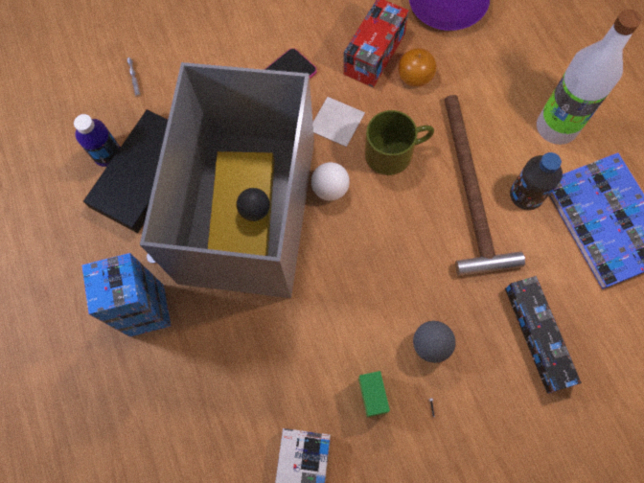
The distance between the lens and the ball at 434,341 is 98.1 centimeters.
Of the block at 374,394 and the mug at 392,139, nearest the camera position is the block.
The estimated depth of pixel 65,316 from the camera is 107.5 centimeters.
